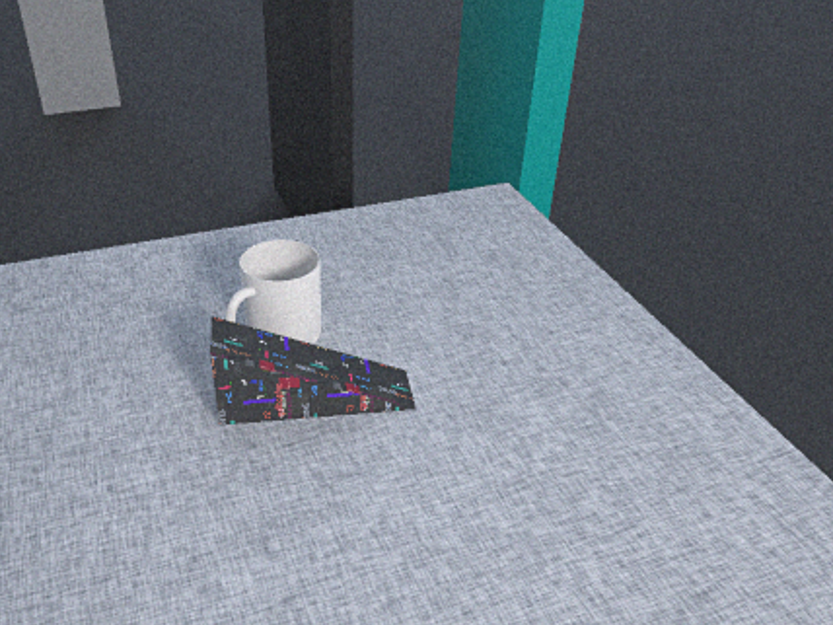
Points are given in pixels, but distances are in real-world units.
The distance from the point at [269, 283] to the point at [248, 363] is 0.11 m.
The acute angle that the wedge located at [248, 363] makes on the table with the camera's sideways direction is 10°.
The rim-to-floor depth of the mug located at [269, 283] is 0.08 m.
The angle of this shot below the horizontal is 35°.
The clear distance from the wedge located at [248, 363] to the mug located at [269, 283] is 0.03 m.
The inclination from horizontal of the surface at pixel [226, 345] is 24°.
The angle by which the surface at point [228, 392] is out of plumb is 0°.
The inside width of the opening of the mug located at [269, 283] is 0.08 m.
